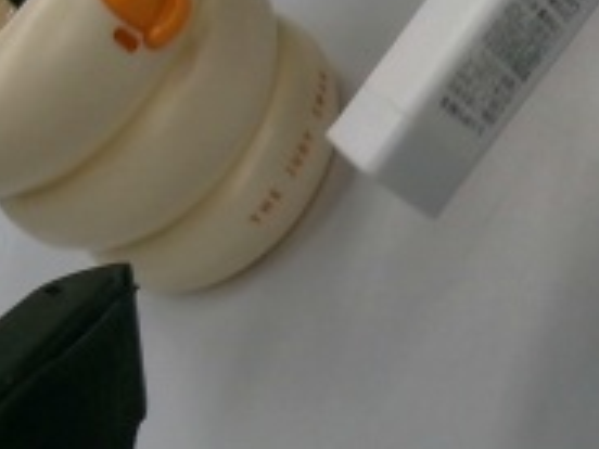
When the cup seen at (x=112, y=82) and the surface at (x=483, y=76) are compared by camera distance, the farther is the cup seen at (x=112, y=82).
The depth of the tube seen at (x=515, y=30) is 11.4 centimeters.
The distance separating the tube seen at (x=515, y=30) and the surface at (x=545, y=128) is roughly 8.1 centimeters.
